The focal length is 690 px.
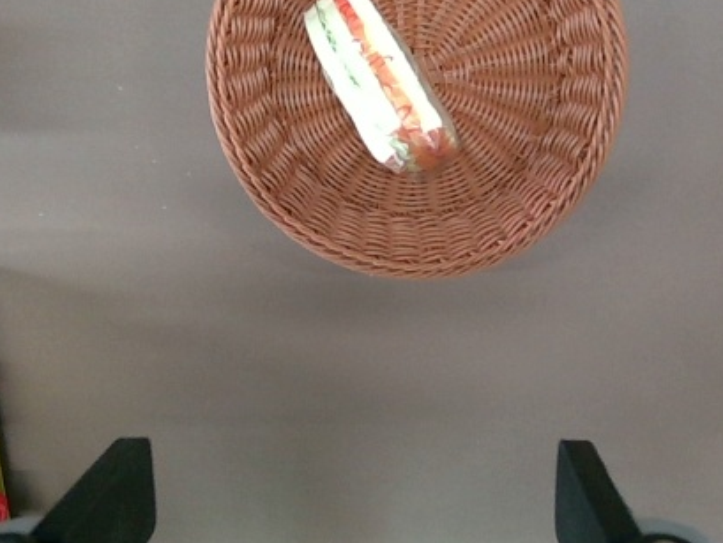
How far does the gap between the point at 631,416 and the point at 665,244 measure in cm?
16.2

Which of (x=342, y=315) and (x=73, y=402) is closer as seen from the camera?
(x=342, y=315)

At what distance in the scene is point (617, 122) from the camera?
468 millimetres

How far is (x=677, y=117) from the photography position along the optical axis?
51.4 cm

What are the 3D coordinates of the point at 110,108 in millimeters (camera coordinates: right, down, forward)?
(-198, -129, 551)

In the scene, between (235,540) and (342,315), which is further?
(235,540)

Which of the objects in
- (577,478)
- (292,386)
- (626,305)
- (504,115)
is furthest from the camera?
(292,386)

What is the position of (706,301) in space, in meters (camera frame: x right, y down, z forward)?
(0.293, 0.026, 0.563)

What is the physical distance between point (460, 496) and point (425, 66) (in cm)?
39.3

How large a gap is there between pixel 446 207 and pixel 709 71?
0.23m

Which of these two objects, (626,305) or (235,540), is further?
(235,540)

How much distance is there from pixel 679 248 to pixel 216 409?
42.7cm

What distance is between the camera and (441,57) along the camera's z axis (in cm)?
50.4

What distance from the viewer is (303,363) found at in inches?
24.18

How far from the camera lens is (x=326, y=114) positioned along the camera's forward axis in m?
0.52

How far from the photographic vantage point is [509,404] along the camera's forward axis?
61.1 centimetres

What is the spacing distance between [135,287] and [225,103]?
201 mm

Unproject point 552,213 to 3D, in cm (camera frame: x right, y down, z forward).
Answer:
(14.0, -4.3, 49.3)

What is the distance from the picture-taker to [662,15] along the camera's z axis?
1.608ft

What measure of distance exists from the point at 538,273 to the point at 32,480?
50.7 cm

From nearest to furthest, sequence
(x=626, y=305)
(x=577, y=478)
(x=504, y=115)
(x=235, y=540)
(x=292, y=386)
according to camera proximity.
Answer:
(x=577, y=478) → (x=504, y=115) → (x=626, y=305) → (x=292, y=386) → (x=235, y=540)

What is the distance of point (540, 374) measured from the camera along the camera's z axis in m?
0.60

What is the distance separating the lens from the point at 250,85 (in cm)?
50.4
